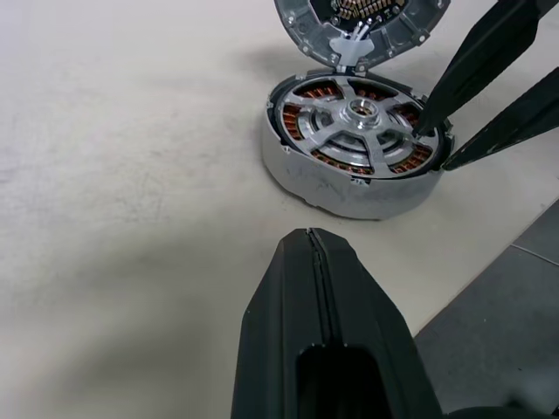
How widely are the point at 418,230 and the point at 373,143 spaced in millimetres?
51

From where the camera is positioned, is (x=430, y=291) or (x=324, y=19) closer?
(x=430, y=291)

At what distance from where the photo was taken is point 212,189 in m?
0.178

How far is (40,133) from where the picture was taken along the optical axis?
0.617ft

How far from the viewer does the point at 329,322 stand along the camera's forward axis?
60 millimetres

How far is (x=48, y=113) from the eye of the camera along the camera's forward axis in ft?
0.646

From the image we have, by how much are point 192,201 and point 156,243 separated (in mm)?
29

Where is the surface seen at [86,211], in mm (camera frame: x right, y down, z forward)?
(-91, 1, 162)

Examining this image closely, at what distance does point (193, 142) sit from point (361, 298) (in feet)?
0.514

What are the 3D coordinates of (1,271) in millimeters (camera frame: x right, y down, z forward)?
(-115, 25, 140)

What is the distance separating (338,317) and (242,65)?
0.720ft

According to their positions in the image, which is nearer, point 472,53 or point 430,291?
point 472,53

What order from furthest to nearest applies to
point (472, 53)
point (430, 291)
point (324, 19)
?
point (324, 19), point (430, 291), point (472, 53)

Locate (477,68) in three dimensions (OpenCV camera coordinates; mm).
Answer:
(74, -53, 126)

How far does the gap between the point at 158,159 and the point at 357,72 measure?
0.120 meters

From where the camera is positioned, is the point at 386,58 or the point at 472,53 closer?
the point at 472,53

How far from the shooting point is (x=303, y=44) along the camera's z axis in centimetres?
18.6

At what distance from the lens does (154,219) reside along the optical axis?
163mm

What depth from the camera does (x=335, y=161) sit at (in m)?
0.162

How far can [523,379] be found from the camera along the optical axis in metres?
0.810

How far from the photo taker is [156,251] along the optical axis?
152 millimetres

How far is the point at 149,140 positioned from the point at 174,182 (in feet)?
0.120

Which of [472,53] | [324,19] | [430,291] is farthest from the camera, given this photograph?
[324,19]
